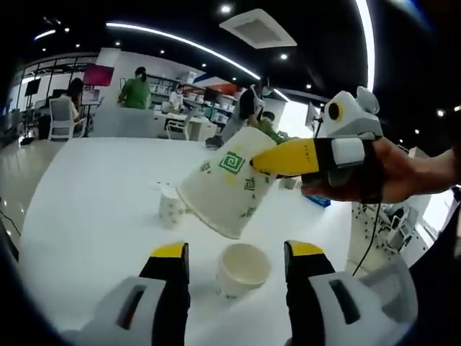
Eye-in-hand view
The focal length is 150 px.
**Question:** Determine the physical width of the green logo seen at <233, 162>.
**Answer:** 0.6 inches

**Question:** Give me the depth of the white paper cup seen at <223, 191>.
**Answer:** 4.3 inches

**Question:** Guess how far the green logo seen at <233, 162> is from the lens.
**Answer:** 4.5 inches

